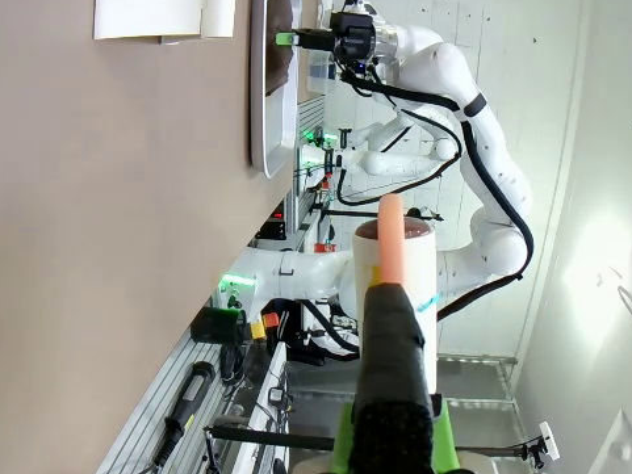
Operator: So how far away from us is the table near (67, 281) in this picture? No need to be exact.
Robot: around 1 foot
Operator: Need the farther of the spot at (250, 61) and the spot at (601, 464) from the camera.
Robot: the spot at (601, 464)
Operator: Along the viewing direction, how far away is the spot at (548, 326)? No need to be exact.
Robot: around 12 feet
